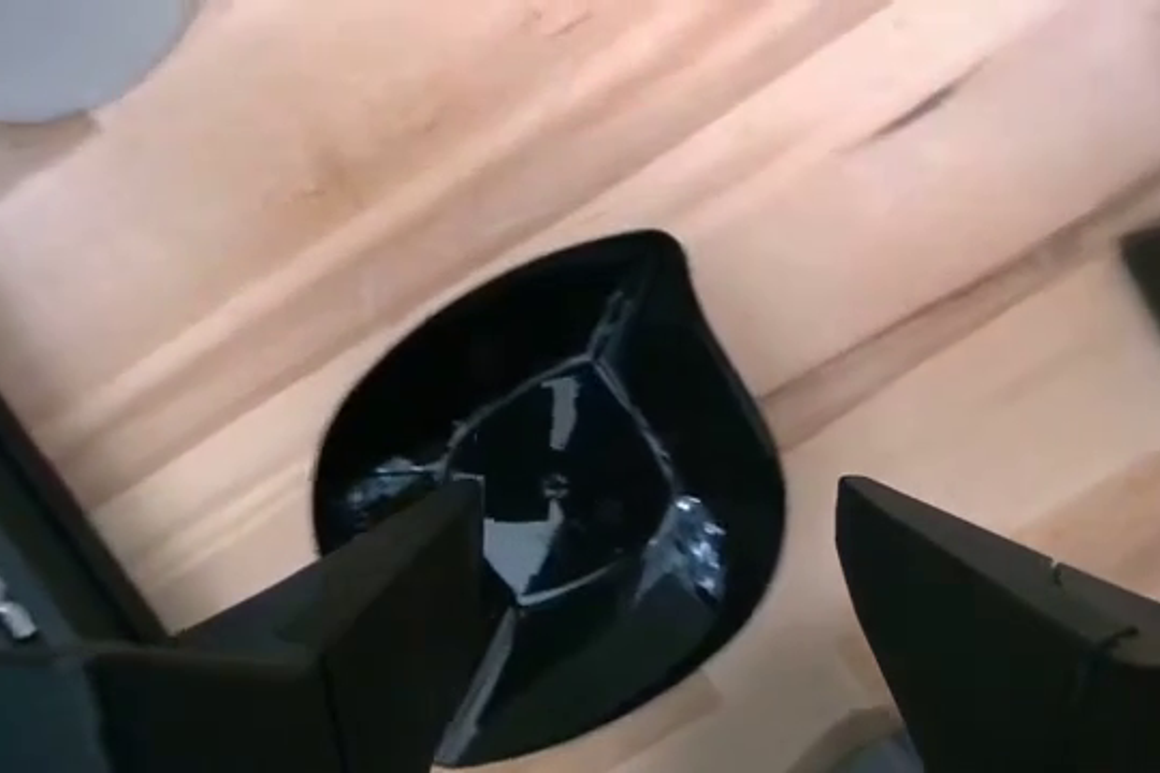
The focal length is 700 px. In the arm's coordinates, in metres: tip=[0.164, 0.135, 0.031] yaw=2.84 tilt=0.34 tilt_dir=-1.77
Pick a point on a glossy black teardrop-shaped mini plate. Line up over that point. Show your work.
Glossy black teardrop-shaped mini plate: at (561, 396)
Spot straight below the gripper: (657, 480)
Gap right in the picture ≈ -0.020 m
Gap up in the picture ≈ 0.018 m
Picture right, in the arm's axes = (cos(yaw), sin(yaw)) = (cos(2.84), sin(2.84)) = (-0.955, 0.297)
Picture up, in the arm's axes = (-sin(yaw), cos(yaw)) = (-0.297, -0.955)
Move = gap right * picture right + gap up * picture up = -0.020 * (-0.955, 0.297) + 0.018 * (-0.297, -0.955) = (0.014, -0.023) m
Target = tip + move = (0.164, 0.135) + (0.014, -0.023) = (0.178, 0.112) m
Distance to move = sqrt(0.014^2 + (-0.023)^2) = 0.027 m
Lined up before moving (within 0.02 m)? 0.027 >= 0.02, so no
